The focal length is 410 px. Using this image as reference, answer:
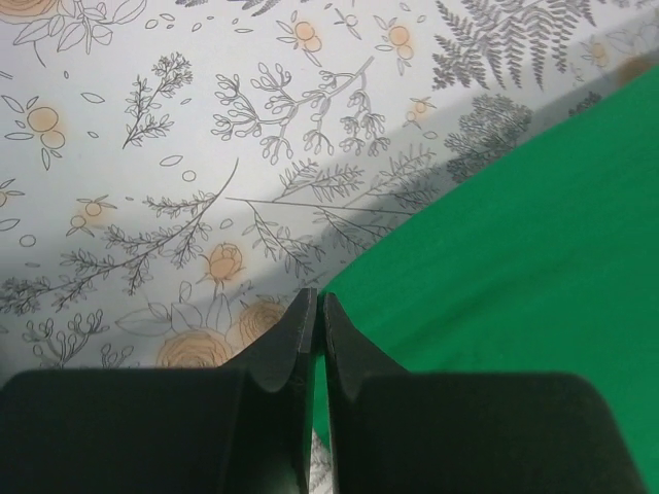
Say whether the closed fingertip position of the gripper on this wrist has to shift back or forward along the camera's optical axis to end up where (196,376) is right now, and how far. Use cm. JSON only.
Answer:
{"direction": "back", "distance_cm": 11.6}

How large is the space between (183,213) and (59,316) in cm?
7.6

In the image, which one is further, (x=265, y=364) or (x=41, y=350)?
(x=41, y=350)

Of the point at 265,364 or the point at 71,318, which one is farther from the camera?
the point at 71,318

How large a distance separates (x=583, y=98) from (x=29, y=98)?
333 millimetres

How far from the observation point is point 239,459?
33mm

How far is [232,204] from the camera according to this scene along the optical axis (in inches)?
8.33

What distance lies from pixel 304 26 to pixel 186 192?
11.2 centimetres

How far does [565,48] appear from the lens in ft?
0.894

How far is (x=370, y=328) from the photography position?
22.8 cm

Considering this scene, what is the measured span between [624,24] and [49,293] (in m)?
0.403

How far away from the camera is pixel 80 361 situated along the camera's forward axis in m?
0.193

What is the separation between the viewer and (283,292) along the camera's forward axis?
220mm

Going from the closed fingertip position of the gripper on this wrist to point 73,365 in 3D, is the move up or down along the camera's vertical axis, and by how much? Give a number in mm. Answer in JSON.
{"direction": "down", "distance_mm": 37}

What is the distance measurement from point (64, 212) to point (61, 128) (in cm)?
4.0

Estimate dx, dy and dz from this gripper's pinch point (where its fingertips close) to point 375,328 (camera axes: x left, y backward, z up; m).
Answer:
(-0.032, -0.081, -0.027)

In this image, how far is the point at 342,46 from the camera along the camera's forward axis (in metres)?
0.227

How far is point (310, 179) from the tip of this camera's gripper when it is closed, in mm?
94

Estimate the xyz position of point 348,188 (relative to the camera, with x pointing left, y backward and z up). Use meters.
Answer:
(-0.015, -0.230, 0.035)

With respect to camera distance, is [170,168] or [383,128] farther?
[383,128]

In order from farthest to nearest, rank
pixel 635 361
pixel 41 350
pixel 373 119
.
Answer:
1. pixel 635 361
2. pixel 373 119
3. pixel 41 350

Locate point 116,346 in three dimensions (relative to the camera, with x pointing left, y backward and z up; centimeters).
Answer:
(10.1, -19.7, -4.7)

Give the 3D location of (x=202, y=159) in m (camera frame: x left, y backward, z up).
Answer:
(0.061, -0.207, 0.047)

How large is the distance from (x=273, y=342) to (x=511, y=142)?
233 mm

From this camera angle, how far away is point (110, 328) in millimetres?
196

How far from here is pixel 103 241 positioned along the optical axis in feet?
0.639

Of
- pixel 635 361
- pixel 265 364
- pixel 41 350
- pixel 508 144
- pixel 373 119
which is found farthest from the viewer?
pixel 635 361
